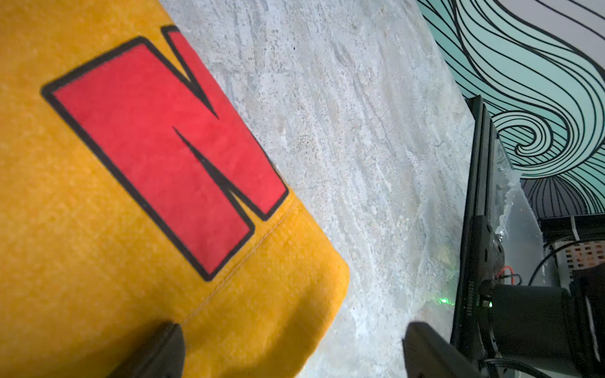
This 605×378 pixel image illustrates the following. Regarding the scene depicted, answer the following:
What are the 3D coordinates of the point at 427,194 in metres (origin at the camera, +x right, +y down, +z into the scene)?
(0.116, 0.004, 0.263)

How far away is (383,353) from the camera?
184 mm

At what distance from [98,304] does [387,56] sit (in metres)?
0.266

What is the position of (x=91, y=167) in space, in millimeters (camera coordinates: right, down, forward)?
(-62, -6, 80)

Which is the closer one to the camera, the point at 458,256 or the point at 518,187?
the point at 458,256

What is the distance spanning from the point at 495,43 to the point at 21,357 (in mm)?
503

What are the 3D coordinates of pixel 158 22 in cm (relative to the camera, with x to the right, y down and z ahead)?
(-5.3, -5.7, 9.8)

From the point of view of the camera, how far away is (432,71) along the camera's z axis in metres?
0.320

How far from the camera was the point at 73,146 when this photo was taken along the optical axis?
0.255 feet

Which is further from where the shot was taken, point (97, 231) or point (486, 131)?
point (486, 131)

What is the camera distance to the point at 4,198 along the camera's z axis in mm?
68

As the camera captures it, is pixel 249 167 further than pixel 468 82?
No

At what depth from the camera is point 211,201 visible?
0.338ft

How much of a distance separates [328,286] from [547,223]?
59.2cm

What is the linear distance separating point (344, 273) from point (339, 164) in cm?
6.8

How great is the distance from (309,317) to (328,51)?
16.2 cm

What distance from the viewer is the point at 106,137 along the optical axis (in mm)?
83

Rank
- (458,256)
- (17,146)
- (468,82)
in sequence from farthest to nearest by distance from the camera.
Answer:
(468,82) → (458,256) → (17,146)

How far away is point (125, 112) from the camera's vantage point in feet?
0.284

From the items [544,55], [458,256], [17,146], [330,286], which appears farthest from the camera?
[544,55]

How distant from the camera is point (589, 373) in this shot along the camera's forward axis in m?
0.215

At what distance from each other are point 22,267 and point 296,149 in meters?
0.121

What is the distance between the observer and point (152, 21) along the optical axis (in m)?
0.096
